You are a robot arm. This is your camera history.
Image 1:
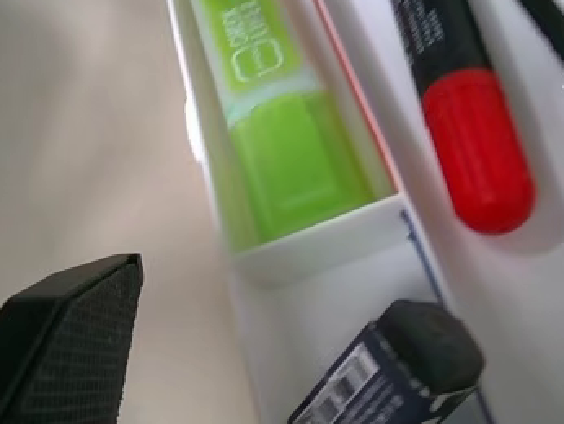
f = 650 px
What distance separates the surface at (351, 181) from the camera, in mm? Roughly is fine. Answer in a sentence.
I'd estimate 125 mm.
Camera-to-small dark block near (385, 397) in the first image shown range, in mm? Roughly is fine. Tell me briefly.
Estimated at 93 mm.
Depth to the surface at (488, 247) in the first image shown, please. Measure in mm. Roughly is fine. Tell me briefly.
124 mm, roughly.
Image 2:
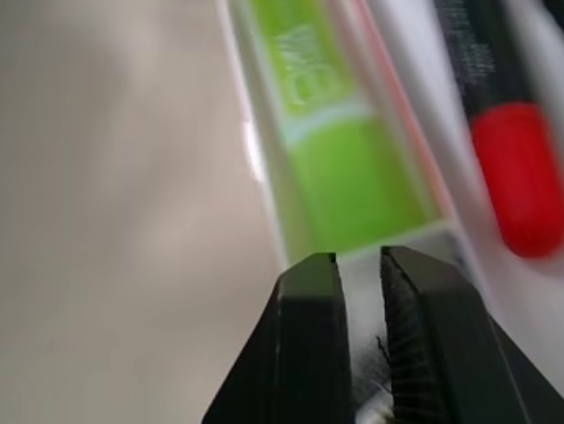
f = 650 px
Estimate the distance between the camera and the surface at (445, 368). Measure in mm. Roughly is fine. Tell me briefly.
Close to 67 mm.
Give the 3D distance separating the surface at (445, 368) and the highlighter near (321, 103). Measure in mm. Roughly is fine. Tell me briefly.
Straight line: 93 mm.
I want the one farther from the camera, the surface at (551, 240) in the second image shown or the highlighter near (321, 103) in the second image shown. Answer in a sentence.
The highlighter near (321, 103) in the second image shown is the more distant one.
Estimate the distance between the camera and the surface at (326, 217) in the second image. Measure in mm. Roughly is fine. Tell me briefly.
About 135 mm from the camera.
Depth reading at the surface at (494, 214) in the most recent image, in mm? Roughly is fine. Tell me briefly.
Roughly 136 mm.
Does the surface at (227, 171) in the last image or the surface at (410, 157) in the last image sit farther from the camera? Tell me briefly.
Looks like the surface at (227, 171) in the last image.
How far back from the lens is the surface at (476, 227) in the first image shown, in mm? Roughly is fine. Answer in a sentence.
It's 121 mm away.
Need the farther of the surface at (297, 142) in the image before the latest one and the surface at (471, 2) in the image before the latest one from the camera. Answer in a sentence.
It's the surface at (471, 2) in the image before the latest one.
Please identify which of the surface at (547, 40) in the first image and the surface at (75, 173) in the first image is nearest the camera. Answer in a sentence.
It's the surface at (547, 40) in the first image.
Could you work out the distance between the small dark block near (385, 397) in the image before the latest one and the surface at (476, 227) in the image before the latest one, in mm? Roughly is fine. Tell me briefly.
Roughly 43 mm in a straight line.
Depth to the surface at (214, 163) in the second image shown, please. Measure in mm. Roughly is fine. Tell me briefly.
Around 169 mm.
